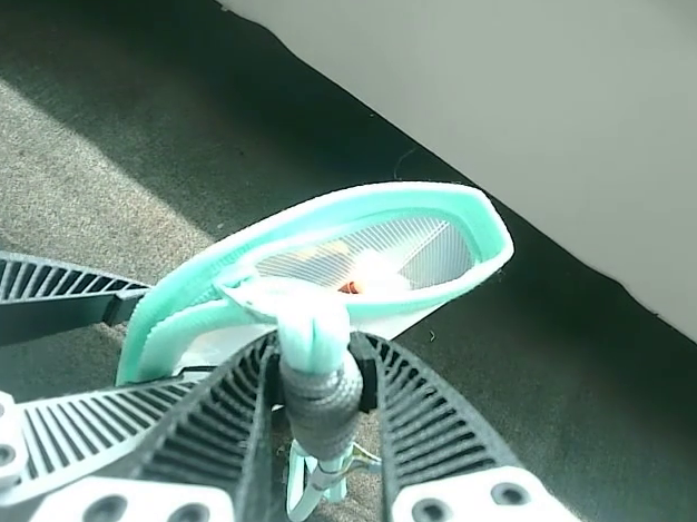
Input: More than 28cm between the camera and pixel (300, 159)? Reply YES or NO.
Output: YES
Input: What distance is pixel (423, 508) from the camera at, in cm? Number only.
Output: 7.6
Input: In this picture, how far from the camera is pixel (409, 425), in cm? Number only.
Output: 9.6
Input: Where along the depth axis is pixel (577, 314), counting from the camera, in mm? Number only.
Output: 457
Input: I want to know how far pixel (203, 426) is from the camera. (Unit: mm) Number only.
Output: 93
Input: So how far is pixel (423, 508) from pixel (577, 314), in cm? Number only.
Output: 42.7
